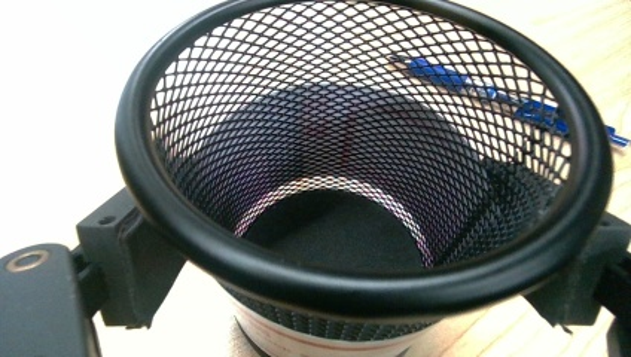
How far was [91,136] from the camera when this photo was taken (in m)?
0.19

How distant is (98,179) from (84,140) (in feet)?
0.11

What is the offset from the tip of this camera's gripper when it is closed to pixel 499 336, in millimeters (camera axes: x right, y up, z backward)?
(63, -61, -16)

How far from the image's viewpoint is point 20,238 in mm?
150

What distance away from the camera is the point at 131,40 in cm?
24.9

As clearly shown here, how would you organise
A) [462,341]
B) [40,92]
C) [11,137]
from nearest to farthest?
[462,341] → [11,137] → [40,92]

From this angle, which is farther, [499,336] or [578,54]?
[578,54]

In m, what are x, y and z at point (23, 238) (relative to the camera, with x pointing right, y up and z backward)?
(-0.137, -0.028, -0.150)

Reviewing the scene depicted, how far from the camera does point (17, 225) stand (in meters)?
0.15

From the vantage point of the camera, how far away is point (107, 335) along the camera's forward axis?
0.12m

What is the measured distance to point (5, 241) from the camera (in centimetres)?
14.9

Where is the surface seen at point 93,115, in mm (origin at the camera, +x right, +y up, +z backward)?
(-139, 40, -199)

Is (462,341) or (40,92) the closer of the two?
(462,341)

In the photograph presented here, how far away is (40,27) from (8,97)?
0.09 m

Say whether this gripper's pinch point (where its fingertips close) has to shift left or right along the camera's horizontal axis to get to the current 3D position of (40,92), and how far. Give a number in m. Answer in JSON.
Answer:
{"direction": "left", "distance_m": 0.191}

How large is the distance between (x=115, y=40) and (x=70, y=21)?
5.6 centimetres

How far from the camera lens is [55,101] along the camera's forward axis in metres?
0.21

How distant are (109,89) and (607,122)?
32.2 centimetres

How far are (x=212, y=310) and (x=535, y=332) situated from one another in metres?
0.13

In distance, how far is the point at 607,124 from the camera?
0.656 ft

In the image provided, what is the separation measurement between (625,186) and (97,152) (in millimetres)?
291

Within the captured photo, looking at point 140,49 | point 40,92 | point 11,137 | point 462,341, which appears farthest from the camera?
point 140,49

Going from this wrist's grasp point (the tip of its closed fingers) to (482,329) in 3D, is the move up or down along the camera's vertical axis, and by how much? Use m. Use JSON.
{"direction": "down", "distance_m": 0.059}

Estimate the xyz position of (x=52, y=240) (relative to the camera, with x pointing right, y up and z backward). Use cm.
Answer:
(-12.3, -2.9, -15.0)

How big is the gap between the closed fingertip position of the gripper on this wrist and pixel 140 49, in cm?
21.7

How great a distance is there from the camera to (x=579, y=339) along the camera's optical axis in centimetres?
12.7

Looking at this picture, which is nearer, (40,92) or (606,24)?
(40,92)
